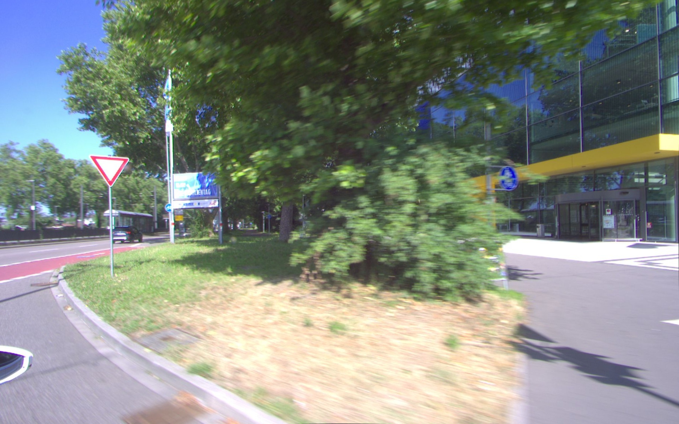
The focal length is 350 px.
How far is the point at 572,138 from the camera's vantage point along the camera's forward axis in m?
44.0

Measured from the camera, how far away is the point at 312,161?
19.6ft

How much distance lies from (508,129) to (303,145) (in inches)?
151

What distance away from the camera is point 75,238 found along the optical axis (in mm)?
33400

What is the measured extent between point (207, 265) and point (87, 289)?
3.07 meters

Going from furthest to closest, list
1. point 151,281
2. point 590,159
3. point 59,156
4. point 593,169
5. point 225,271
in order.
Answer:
point 59,156 → point 593,169 → point 590,159 → point 225,271 → point 151,281

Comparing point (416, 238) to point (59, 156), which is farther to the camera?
point (59, 156)

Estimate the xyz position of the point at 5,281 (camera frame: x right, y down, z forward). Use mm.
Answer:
(-9038, 1633, 9369)

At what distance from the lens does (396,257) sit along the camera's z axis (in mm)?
5911

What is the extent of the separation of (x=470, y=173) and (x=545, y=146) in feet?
166

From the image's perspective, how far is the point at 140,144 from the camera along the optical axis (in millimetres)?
28481

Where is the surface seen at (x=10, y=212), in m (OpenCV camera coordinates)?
(-60.85, -1.07, 64.15)

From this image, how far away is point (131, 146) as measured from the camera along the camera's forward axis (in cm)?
3037

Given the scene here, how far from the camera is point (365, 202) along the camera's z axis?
5604 millimetres

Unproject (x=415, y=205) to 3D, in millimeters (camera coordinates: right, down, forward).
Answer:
(1291, -209, 5950)

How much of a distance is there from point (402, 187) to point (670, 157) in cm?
2096

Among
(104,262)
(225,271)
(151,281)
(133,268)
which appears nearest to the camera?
(151,281)

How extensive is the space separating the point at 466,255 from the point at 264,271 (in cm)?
522

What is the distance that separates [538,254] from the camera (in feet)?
53.9

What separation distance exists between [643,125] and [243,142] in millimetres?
36920

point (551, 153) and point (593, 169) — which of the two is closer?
point (593, 169)

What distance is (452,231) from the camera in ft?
21.0

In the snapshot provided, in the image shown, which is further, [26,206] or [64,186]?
[64,186]
